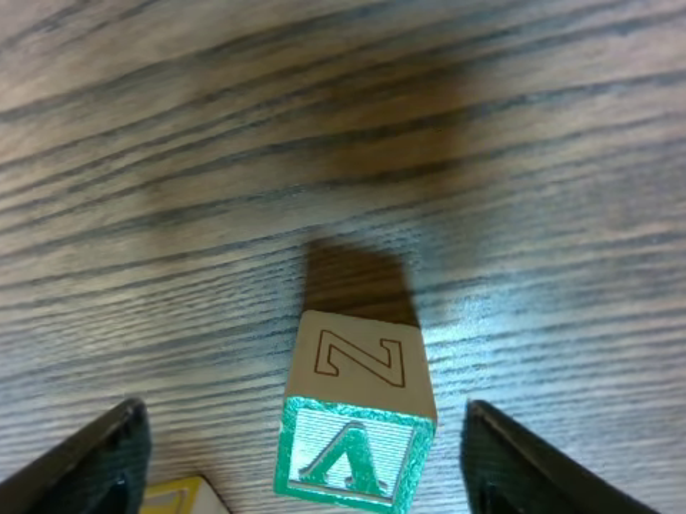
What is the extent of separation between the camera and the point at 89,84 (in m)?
0.093

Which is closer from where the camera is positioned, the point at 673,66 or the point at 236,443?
the point at 673,66

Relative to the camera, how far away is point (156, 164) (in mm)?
100

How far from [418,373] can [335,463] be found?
2.5 cm

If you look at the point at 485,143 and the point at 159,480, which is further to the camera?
the point at 159,480

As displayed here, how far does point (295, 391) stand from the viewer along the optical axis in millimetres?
90

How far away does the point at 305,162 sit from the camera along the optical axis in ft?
0.323

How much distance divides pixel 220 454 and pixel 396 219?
0.091 m

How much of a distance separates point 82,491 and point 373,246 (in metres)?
0.072

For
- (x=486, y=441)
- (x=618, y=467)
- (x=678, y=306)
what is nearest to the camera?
(x=486, y=441)

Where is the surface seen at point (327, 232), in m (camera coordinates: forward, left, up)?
(0.105, 0.004, 0.006)

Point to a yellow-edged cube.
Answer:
(186, 500)

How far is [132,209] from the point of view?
0.105 meters

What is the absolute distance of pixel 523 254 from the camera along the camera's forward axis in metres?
0.106

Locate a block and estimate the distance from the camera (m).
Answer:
[358,414], 0.089 m

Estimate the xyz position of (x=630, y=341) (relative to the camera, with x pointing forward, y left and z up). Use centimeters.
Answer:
(11.4, -6.7, -2.0)

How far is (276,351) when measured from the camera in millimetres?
121

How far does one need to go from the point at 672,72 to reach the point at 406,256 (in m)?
0.059

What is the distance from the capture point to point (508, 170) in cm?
9.8
